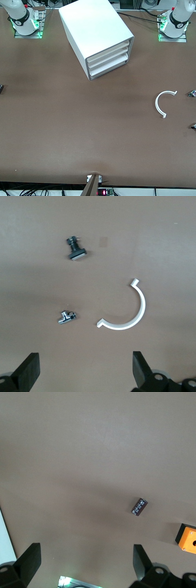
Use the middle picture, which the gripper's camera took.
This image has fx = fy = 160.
the white C-shaped strip at <134, 321> ahead of fingertips along the approach axis:
35 centimeters.
lateral correction for the white C-shaped strip at <134, 321>:
Right.
